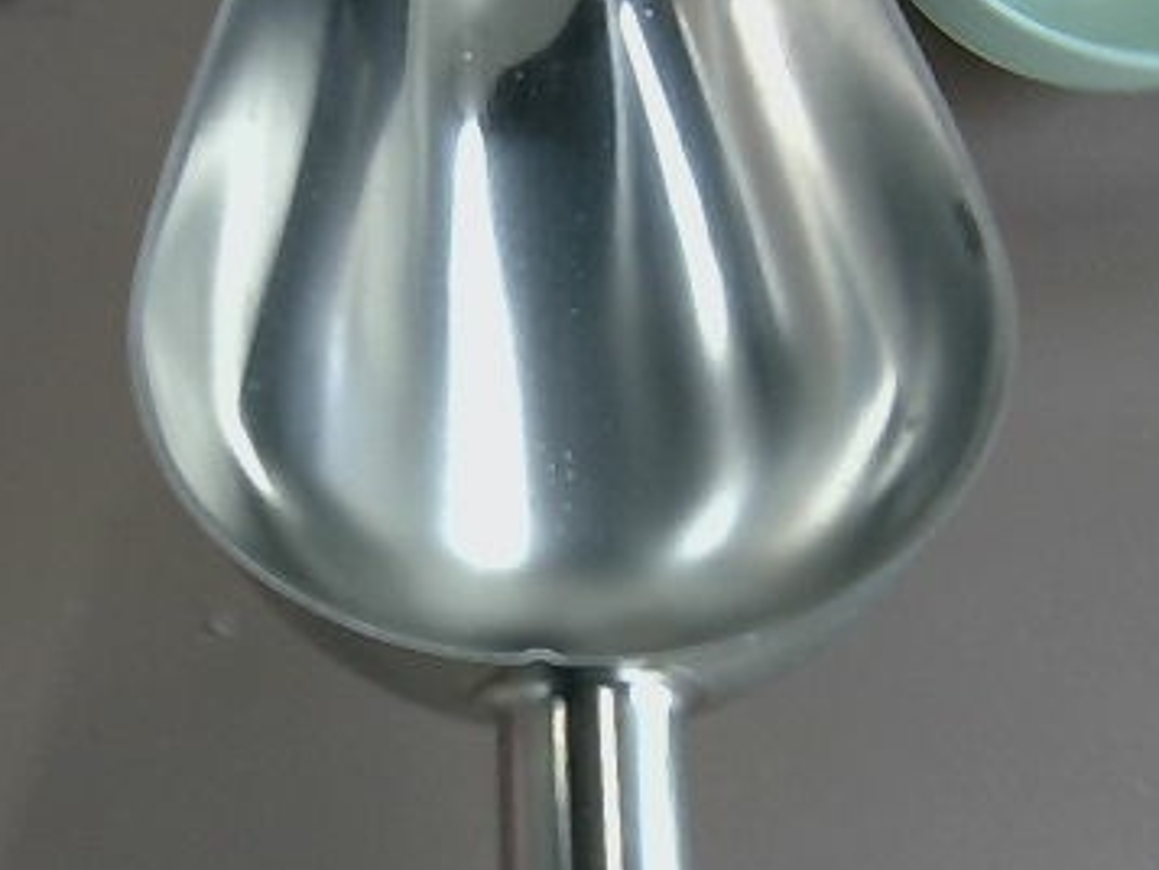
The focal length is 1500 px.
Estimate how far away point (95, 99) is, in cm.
37.3
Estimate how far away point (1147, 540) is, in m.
0.364
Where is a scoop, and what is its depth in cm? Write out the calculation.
Pixel: (573, 319)
Edge pixels: (139, 377), (856, 606)
Size in pixels = √((856 - 139)² + (606 - 377)²) = 753 px
Real size ≈ 7.5 cm
Depth = focal length · real size / size in pixels = 1500 · 7.5 / 753 = 14.9 cm
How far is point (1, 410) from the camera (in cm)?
36.2
